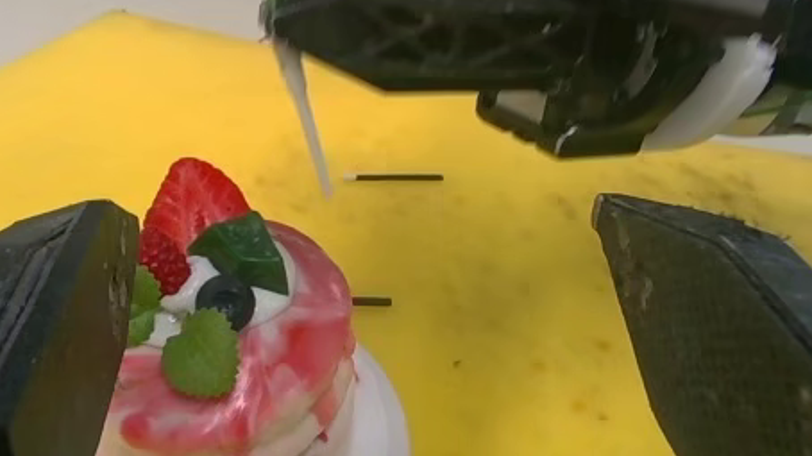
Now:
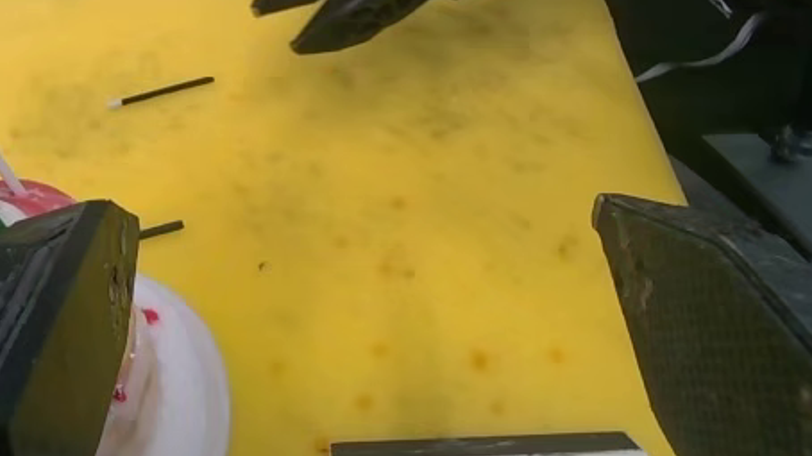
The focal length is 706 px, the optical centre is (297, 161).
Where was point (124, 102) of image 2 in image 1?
[358, 178]
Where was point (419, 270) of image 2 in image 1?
[613, 417]
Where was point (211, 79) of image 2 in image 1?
[440, 178]
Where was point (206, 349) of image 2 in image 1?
[395, 423]
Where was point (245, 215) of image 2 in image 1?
[450, 312]
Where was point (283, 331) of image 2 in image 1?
[466, 431]
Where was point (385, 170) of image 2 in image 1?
[595, 309]
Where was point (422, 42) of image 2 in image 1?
[657, 194]
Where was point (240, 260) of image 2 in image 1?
[437, 352]
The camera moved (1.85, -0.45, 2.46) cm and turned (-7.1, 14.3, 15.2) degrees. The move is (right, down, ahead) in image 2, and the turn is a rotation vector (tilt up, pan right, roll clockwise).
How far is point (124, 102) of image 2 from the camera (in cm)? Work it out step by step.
Same point in image 1: (358, 178)
Lens distortion: small
Corrected for the turn = (358, 178) rotated by (7.1, -14.3, -15.2) degrees = (173, 97)
Disparity in x = 173 - 124 = 49 px
Pixels from centre = 173 - 297 = -124 px
Depth = (focal length * move right - pixels from centre * move ahead) / disparity = (706 * 1.85 - (-124) * 2.46) / 49 = (1306.1 - (-305.04)) / 49 = 1611.14 / 49 = 32.9 cm
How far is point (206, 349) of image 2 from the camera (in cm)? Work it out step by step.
Same point in image 1: (395, 423)
Lens distortion: small
Corrected for the turn = (395, 423) rotated by (7.1, -14.3, -15.2) degrees = (270, 315)
Disparity in x = 270 - 206 = 64 px
Pixels from centre = 270 - 297 = -27 px
Depth = (focal length * move right - pixels from centre * move ahead) / disparity = (706 * 1.85 - (-27) * 2.46) / 64 = (1306.1 - (-66.42)) / 64 = 1372.52 / 64 = 21.4 cm
